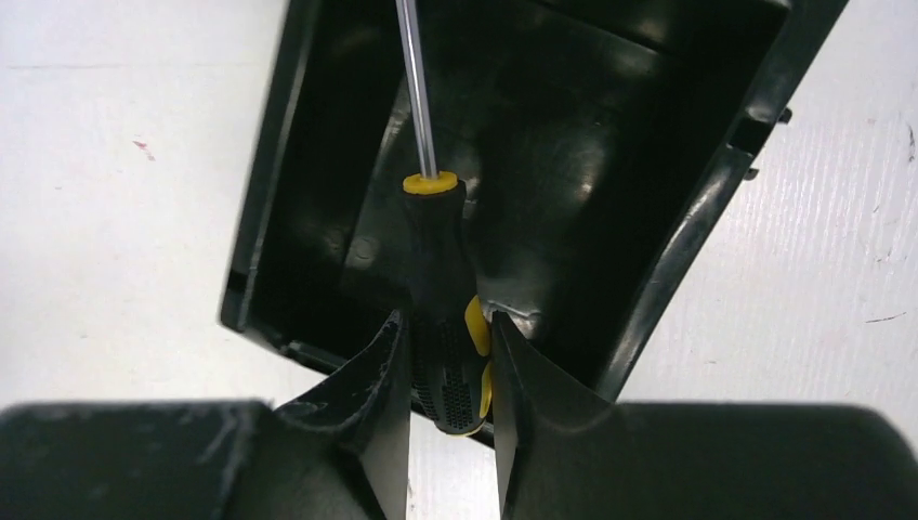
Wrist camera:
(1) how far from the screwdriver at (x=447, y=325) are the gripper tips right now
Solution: About 2.1 centimeters
